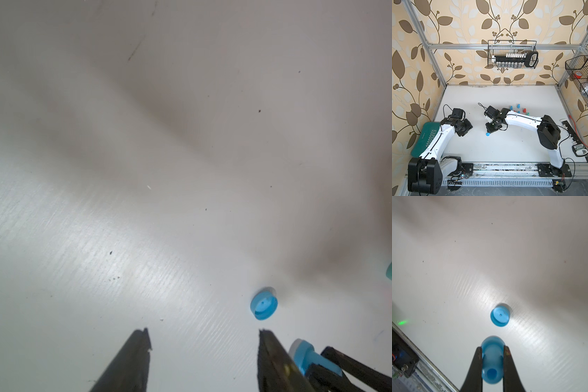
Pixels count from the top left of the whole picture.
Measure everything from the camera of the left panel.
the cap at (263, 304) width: 2.7 cm
